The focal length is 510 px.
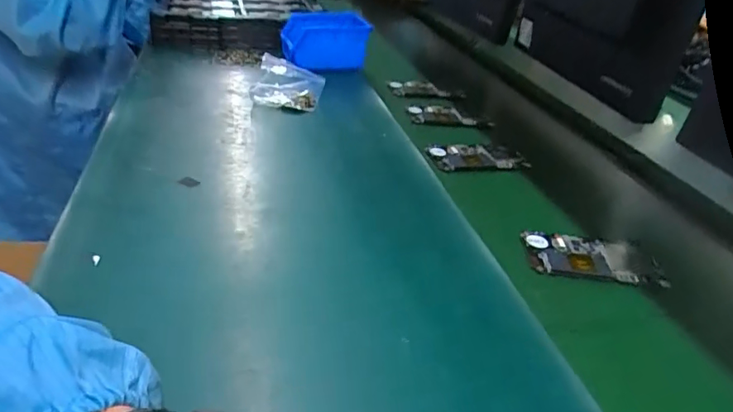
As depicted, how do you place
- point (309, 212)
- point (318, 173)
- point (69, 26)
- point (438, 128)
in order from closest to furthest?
point (309, 212)
point (318, 173)
point (438, 128)
point (69, 26)

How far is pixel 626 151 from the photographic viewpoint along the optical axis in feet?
2.190

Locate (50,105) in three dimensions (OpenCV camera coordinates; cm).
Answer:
(-54.6, -17.4, 89.0)

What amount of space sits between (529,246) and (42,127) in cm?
87.6

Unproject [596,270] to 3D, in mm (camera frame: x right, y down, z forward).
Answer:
(206, 58, 461)

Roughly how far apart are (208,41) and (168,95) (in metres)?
0.220

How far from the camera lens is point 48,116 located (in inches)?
35.76

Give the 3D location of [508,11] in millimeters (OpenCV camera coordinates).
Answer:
(268, -368, 972)

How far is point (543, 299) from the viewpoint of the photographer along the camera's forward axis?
1.380 feet

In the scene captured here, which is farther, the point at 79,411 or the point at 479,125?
the point at 479,125

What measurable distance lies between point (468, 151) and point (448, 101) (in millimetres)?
180

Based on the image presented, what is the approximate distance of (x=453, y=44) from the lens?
1.044 meters

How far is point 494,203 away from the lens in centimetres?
53.9

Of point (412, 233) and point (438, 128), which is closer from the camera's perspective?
point (412, 233)

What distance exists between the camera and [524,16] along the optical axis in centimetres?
97.8

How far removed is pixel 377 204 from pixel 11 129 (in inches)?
32.02

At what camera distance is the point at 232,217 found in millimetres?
465

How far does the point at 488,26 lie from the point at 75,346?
3.150ft

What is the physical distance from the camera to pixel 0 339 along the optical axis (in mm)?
208

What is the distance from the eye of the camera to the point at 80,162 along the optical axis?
98.3cm

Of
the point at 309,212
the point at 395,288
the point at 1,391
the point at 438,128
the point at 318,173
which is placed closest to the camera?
the point at 1,391

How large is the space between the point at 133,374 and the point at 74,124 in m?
0.870

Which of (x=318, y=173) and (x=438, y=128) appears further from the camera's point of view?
(x=438, y=128)
